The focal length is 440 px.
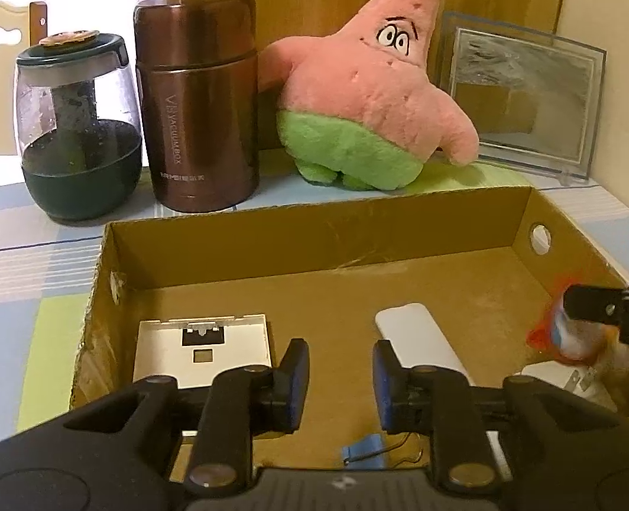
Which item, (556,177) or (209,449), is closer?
(209,449)

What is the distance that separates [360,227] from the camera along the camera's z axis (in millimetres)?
328

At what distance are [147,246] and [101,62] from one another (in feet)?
0.555

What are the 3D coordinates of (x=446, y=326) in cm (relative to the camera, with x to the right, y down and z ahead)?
(9.4, 5.1, 30.4)

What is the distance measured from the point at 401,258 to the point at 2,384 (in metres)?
0.320

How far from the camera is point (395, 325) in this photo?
0.295 m

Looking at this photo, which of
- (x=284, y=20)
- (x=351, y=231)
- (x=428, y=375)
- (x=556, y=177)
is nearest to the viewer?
(x=428, y=375)

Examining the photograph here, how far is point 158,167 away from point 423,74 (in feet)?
0.887

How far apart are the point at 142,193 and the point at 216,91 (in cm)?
14.1

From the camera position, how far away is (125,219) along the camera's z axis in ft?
1.294

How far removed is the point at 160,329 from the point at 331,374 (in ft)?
0.388

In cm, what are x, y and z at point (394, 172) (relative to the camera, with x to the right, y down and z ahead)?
(7.6, -7.9, 41.5)

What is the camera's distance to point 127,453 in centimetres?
6.4

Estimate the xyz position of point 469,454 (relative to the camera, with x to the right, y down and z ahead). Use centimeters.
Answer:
(2.5, 3.3, 6.5)

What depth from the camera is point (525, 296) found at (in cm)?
33.0

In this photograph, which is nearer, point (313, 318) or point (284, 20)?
point (313, 318)

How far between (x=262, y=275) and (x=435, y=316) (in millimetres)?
132

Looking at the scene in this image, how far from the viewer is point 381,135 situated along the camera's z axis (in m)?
0.384

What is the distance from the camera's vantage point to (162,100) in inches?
13.62

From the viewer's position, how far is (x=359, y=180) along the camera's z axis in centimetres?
43.7

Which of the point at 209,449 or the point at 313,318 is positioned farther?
the point at 313,318

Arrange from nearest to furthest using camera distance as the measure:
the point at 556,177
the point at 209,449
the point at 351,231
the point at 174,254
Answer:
the point at 209,449
the point at 174,254
the point at 351,231
the point at 556,177

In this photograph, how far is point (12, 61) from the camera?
0.773 meters
